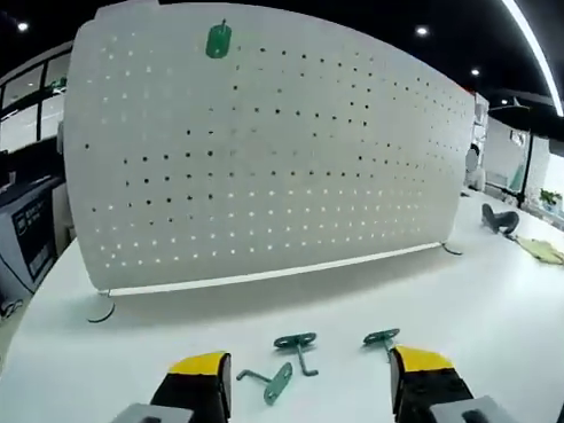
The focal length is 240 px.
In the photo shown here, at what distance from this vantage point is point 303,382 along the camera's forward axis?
0.597 ft

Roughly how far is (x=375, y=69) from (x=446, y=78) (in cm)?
18.8

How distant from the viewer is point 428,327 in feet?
0.793

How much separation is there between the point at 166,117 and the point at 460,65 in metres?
4.708

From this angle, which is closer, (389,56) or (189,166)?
(189,166)

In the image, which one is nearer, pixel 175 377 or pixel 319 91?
pixel 175 377

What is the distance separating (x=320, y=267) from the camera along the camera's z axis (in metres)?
0.376

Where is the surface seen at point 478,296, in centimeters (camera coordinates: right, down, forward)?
(33.2, 13.5, 29.2)

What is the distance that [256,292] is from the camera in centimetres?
31.3

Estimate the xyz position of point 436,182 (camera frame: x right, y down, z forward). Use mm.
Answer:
(303, -65, 411)

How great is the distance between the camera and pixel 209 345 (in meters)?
0.219

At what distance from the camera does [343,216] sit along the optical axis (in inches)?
14.11

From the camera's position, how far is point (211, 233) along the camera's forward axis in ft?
0.980

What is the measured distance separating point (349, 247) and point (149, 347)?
325mm

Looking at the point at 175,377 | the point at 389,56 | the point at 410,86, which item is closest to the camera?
the point at 175,377

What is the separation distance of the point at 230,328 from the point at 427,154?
42.0 cm

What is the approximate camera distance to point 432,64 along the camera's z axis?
3007mm

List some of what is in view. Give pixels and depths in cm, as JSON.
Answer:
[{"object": "green mounting plate", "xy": [217, 40], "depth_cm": 22.1}, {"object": "tall white perforated pegboard panel", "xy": [276, 153], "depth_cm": 29.3}, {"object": "white tabletop", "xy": [472, 304], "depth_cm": 27.4}]
